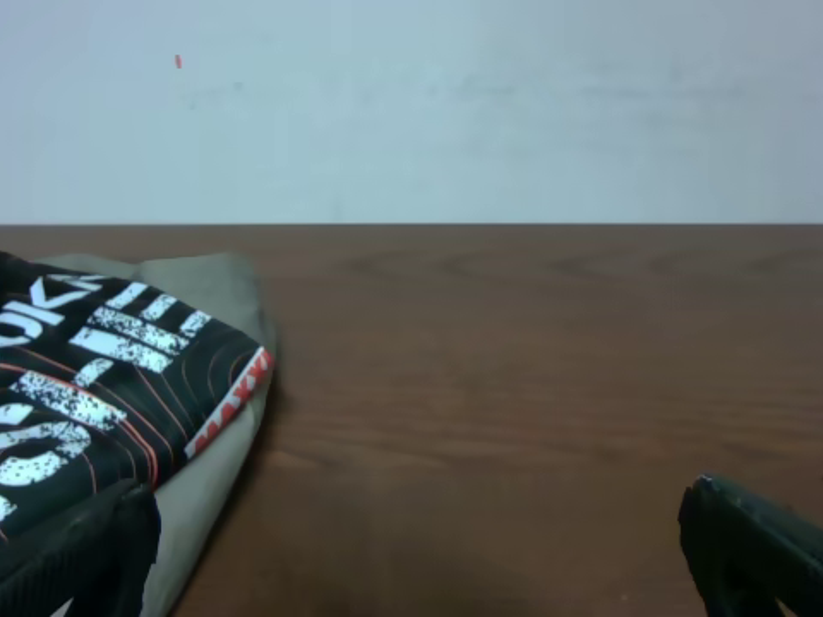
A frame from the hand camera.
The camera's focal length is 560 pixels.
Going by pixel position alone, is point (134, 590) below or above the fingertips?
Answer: below
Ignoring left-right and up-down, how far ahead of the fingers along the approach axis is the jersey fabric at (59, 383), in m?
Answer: 0.140 meters
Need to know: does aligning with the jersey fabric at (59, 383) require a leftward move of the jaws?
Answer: yes
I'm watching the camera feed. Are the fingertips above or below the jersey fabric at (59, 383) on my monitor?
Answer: below
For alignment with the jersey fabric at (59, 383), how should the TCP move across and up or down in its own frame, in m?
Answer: 0.165 meters left; 0.069 meters down
